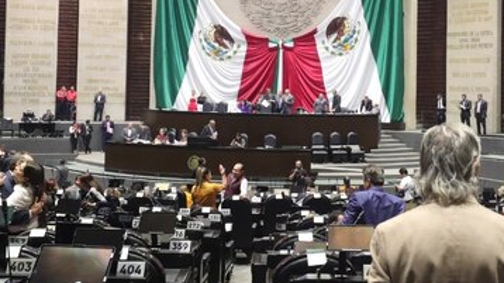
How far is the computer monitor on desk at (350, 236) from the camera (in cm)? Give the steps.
Opposite edges: (327, 237), (371, 239)
True span ~ 20.5 cm
Span in pixels = sqrt((371 - 327)**2 + (239 - 237)**2) = 44 px
Focal length ~ 730 px
Distance from the camera = focal length * true span / span in pixels = 730 * 20.5 / 44 = 340.1 cm
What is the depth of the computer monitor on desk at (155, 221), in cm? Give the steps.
Opposite edges: (138, 220), (177, 222)
True span ~ 26.2 cm
Span in pixels = sqrt((177 - 138)**2 + (222 - 220)**2) = 39 px
Distance from the camera = focal length * true span / span in pixels = 730 * 26.2 / 39 = 490.4 cm
